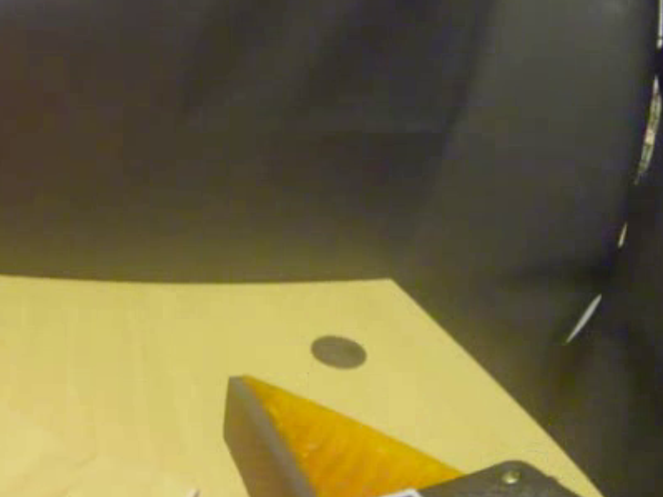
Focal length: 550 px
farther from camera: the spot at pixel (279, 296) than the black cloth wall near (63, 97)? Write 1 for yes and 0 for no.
1
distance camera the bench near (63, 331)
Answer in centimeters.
40.3cm.
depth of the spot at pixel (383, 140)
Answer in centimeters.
53.2cm.
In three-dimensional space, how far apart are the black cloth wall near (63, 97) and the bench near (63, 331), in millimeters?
229mm.
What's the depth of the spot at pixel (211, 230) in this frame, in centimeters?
51.1cm.
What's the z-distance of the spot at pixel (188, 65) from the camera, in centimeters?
41.1cm.
